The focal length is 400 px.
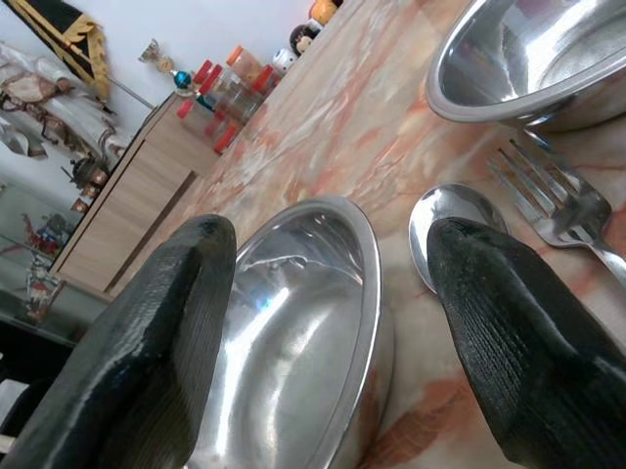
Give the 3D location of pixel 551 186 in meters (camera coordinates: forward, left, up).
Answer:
(0.147, -0.091, 0.016)

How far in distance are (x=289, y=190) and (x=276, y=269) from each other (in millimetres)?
178

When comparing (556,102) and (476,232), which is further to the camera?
(556,102)

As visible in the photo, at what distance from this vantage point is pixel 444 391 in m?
0.14

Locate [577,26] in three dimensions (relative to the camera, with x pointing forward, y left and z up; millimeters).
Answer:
(170, -117, 89)

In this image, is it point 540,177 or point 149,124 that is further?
point 149,124

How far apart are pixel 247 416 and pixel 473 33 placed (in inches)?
9.30

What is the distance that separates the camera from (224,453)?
21.4cm

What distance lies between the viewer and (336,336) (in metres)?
0.20

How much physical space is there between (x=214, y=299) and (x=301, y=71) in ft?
2.19

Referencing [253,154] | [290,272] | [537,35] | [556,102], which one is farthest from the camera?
[253,154]

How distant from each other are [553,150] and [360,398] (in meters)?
0.12

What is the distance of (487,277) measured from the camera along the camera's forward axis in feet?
0.23

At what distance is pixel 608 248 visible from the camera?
12.3cm

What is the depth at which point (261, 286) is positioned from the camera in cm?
24.0

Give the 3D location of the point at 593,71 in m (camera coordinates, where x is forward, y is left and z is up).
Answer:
(0.109, -0.079, 0.044)

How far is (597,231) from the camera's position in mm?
127

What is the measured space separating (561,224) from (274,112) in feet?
1.92

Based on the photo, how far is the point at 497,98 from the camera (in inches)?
6.72

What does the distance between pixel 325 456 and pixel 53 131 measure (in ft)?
5.19

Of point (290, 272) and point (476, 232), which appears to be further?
point (290, 272)

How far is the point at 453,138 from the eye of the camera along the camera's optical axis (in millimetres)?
223

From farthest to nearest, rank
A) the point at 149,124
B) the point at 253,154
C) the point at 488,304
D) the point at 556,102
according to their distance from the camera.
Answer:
the point at 149,124 → the point at 253,154 → the point at 556,102 → the point at 488,304
